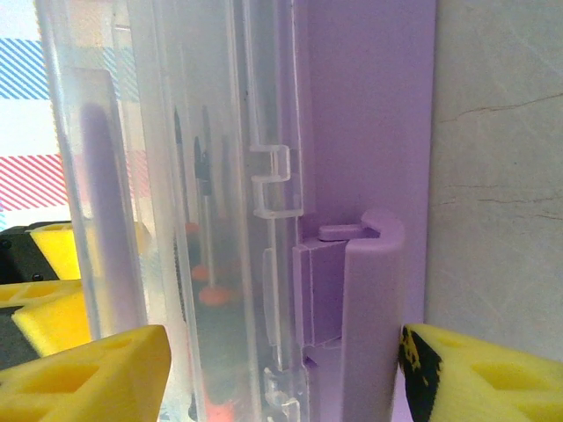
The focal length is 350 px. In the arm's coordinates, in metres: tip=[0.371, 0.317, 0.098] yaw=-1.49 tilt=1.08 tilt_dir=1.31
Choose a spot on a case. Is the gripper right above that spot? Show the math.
Case: at (239, 127)
Going straight down, the gripper lands at: (327, 328)
Error right in the image ~ -0.014 m
Error up in the image ~ 0.057 m
Image right, in the arm's axes = (cos(yaw), sin(yaw)) = (cos(-1.49), sin(-1.49)) = (0.081, -0.997)
Image up, in the arm's axes = (-sin(yaw), cos(yaw)) = (0.997, 0.081)
Move = error right * image right + error up * image up = -0.014 * (0.081, -0.997) + 0.057 * (0.997, 0.081) = (0.056, 0.019) m
Goal = tip + move = (0.371, 0.317) + (0.056, 0.019) = (0.427, 0.336) m
Length of the move = sqrt(0.056**2 + 0.019**2) = 0.059 m
Lined up (within 0.02 m)? 0.059 >= 0.02, so no
